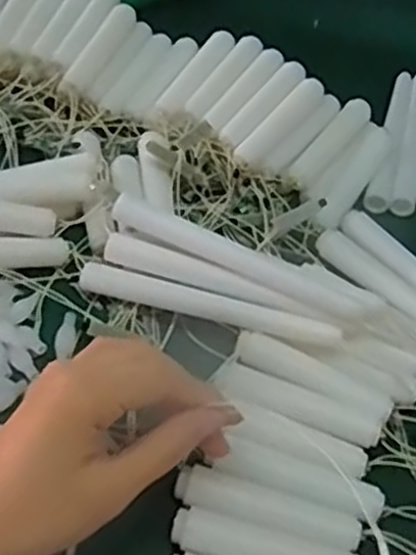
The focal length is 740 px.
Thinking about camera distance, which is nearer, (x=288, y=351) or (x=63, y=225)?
(x=288, y=351)

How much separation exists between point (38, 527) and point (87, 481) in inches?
1.00

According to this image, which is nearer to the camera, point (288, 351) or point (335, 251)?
point (288, 351)

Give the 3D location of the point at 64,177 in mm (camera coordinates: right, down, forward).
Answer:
(-89, -63, 463)

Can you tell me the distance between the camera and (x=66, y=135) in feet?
1.683

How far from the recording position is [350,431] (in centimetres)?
39.2

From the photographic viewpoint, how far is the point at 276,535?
0.360m

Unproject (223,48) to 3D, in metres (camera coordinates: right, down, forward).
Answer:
(0.011, -0.166, 0.527)

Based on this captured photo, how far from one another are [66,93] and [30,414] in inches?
10.71

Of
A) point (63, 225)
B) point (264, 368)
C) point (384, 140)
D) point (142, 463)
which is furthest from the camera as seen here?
point (384, 140)

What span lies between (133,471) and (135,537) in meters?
0.052

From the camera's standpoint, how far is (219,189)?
48.6 cm

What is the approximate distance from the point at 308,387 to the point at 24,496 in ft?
0.516

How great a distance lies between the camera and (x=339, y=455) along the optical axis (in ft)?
1.263

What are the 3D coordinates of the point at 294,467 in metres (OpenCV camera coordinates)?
(0.043, 0.092, 0.375)

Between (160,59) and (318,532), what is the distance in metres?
0.349

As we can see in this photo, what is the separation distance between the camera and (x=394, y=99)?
0.557 metres

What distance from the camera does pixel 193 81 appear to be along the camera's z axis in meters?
0.509

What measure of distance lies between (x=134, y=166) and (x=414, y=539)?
0.918 ft

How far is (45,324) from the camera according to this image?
1.428 feet

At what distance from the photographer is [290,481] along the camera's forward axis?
37.3 centimetres

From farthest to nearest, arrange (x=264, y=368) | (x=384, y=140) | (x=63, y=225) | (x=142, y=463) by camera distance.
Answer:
(x=384, y=140) → (x=63, y=225) → (x=264, y=368) → (x=142, y=463)
